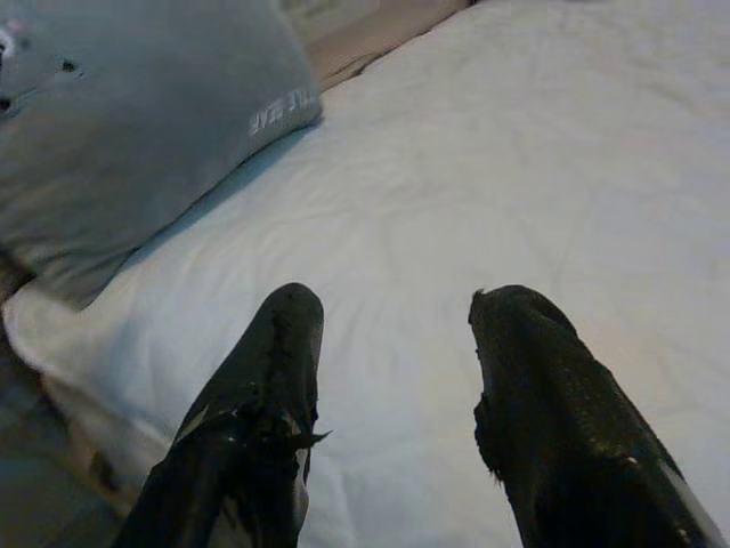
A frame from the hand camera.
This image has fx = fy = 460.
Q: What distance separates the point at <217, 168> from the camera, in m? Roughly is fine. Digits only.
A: 0.46
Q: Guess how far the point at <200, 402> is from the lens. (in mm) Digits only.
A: 69
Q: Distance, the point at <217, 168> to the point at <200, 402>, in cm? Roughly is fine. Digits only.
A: 43
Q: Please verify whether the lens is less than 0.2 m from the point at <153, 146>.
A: No.
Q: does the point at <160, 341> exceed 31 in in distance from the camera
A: No.
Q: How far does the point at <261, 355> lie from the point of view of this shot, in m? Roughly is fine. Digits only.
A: 0.07
